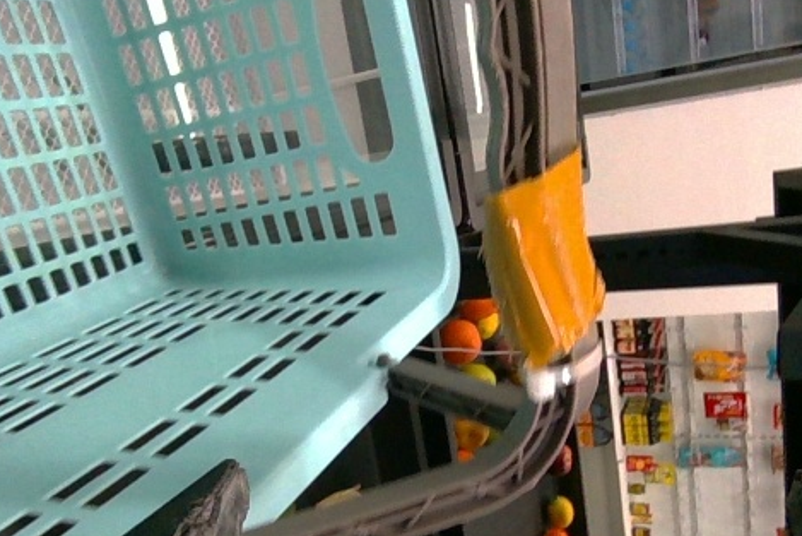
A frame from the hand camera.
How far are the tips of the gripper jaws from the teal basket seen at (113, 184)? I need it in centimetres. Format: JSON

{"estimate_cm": 38.8}

